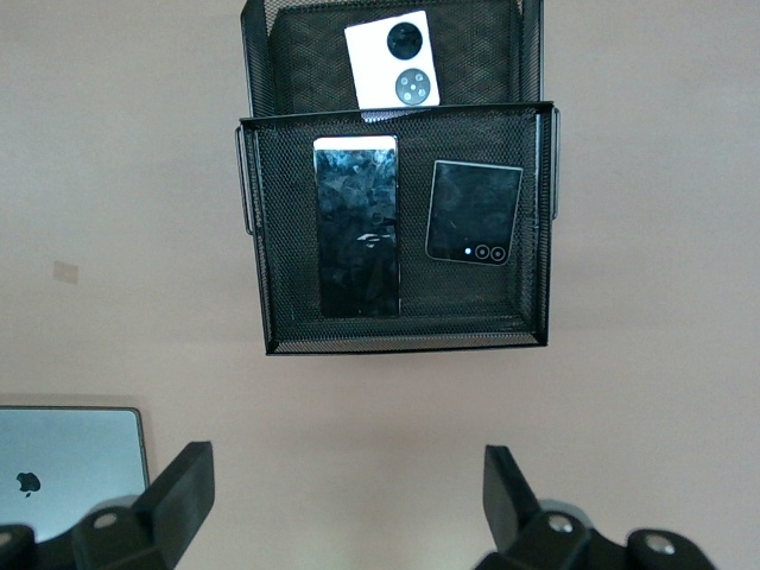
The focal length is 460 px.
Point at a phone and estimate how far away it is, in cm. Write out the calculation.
Position in the image: (354, 166)
Endpoints: (355, 137), (358, 316)
Size in pixels = √((358 - 355)² + (316 - 137)²) = 179 px
Actual size ≈ 15.3 cm
Distance from the camera = focal length × actual size / size in pixels = 460 × 15.3 / 179 = 39.3 cm
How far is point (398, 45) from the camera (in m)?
0.411
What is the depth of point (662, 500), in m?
0.591
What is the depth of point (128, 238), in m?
0.542
